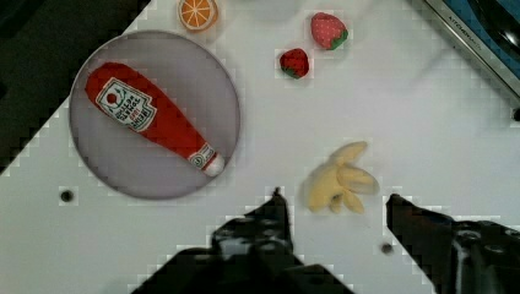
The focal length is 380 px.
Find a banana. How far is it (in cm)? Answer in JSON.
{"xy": [337, 179], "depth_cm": 56.5}
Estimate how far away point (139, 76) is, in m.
0.51
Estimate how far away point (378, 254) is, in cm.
56.7
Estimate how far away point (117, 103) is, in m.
0.50
